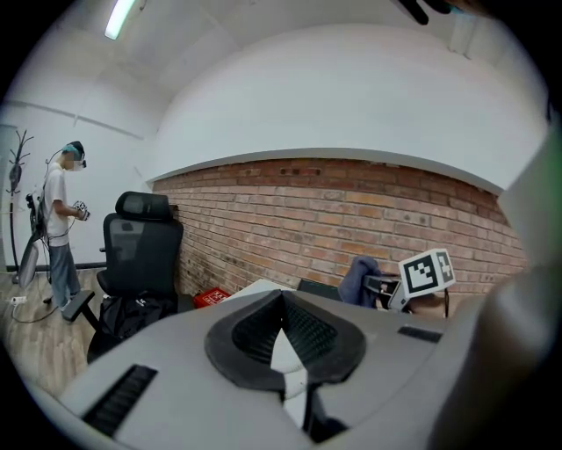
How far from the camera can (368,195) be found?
547mm

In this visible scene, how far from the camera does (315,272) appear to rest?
633 millimetres

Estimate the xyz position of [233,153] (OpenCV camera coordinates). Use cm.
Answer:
(-27.8, -42.1, 70.3)

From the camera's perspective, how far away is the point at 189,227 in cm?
109.6

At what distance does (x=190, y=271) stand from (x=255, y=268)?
0.775 m

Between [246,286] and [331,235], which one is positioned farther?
[246,286]

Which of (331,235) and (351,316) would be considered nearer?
(351,316)

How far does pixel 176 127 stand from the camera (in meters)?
1.196

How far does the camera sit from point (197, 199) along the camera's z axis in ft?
3.481

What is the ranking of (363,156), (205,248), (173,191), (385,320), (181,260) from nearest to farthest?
(385,320) → (363,156) → (205,248) → (181,260) → (173,191)

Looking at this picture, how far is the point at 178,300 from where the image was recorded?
52.9 cm

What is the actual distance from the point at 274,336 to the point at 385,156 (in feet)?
2.227

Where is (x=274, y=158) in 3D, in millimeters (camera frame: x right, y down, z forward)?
(-34, -373, 702)

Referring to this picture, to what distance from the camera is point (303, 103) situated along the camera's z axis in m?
0.534

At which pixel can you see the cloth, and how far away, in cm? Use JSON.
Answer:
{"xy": [359, 279], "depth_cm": 27.8}

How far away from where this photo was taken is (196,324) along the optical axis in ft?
0.175

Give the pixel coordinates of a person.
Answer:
(61,228)

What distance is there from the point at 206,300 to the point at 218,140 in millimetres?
1066

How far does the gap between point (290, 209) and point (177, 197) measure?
51.68 inches
